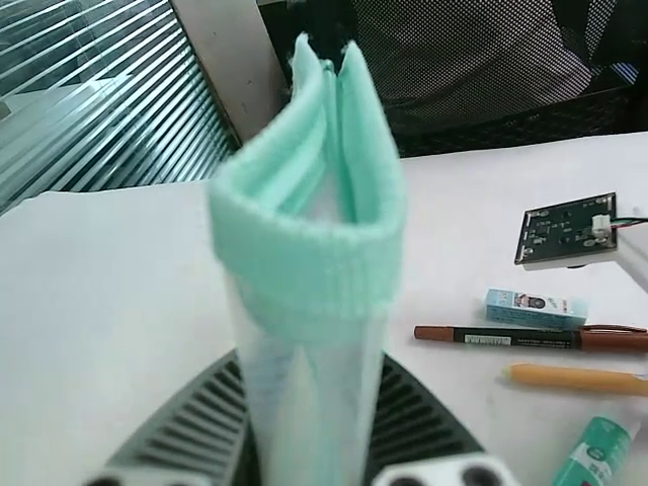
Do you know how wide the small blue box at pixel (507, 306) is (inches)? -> 0.8in or so.
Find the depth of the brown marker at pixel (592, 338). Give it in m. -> About 0.281m.
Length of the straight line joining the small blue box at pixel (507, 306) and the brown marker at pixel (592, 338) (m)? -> Straight line: 0.051m.
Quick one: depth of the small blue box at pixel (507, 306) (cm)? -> 30.3cm from the camera.
